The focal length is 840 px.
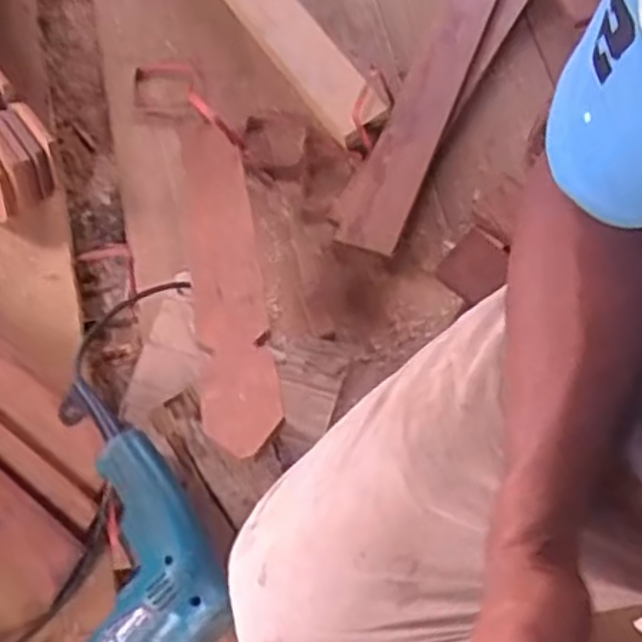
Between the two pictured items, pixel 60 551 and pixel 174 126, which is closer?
pixel 60 551

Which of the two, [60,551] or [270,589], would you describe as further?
[60,551]

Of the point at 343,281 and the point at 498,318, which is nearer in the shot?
the point at 498,318

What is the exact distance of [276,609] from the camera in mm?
521

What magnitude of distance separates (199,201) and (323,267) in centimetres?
14.3

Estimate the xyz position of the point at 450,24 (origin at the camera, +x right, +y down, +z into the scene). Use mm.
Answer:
(145, -334, 928)

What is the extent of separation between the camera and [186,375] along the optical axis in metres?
0.873

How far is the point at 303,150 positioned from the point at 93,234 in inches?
9.76

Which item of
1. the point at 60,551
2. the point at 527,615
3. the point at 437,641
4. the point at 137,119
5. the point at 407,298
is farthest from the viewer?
the point at 137,119

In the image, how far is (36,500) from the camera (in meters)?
0.777

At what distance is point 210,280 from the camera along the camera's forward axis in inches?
31.00

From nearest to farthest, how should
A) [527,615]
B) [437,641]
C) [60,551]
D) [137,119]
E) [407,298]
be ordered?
[527,615]
[437,641]
[60,551]
[407,298]
[137,119]

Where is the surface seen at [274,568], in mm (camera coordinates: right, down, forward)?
(-28, 154, 526)

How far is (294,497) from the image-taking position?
540 mm

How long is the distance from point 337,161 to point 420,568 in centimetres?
55.1

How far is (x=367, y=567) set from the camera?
19.78 inches

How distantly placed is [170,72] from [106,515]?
1.685 feet

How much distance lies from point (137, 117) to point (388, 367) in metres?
0.414

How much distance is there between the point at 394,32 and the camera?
0.913 m

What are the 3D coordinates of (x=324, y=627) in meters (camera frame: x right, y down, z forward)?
(0.002, 0.185, 0.511)

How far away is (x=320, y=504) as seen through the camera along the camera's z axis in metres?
0.523

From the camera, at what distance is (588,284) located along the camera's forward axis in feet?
1.404

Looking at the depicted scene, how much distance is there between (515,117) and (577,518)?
58.1 cm
